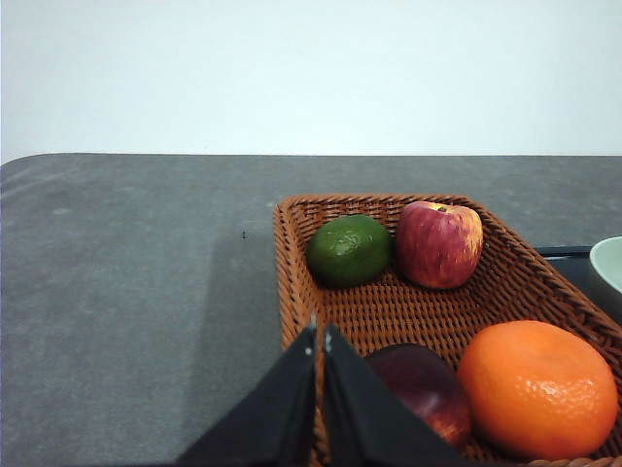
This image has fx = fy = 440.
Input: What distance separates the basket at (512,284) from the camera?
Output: 13.3 in
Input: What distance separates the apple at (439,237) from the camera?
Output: 13.5 in
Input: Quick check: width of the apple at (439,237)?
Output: 2.6 in
